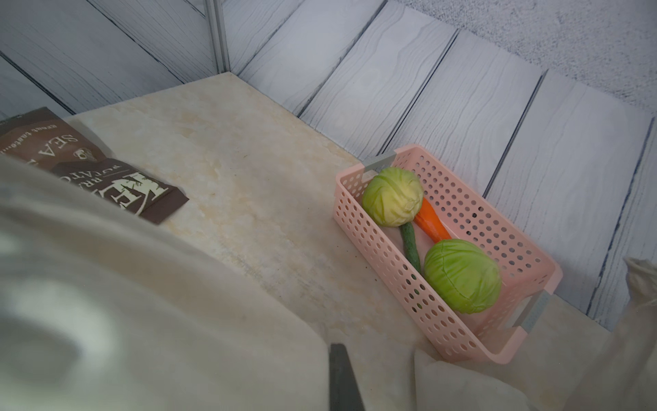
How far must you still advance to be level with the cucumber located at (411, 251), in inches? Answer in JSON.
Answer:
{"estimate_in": 9.1}
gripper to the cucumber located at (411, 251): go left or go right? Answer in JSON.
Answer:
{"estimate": "right"}
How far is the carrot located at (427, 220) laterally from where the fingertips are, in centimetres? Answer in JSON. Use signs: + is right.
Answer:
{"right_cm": 17.4}
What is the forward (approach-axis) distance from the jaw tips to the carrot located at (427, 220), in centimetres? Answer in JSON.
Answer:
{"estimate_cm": 29.2}
